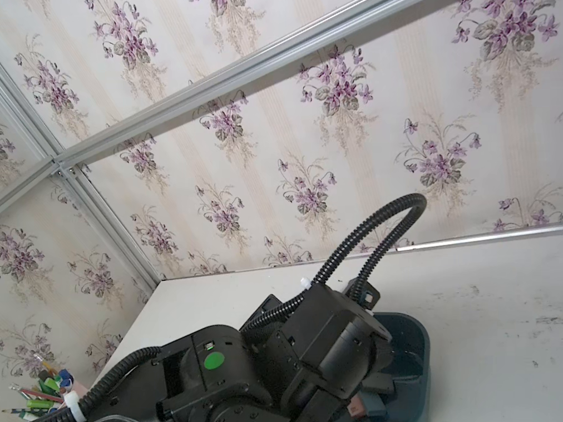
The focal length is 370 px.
The range from the camera to the surface at (431, 58) is 57 cm.
The range from the camera to the surface at (213, 135) is 74 cm.
A string stretched from the surface at (553, 41) to the surface at (444, 246) would measure 31 cm.
The surface at (1, 235) has a depth from the camera of 73 cm.
The direct distance between the surface at (347, 388) and the surface at (1, 235) works out to 78 cm.
Measured from the camera, the farther of the surface at (347, 388) and the surface at (553, 41) is the surface at (553, 41).
The surface at (317, 79) appears at a camera distance of 63 cm.
The surface at (444, 246) appears at a camera distance of 69 cm.
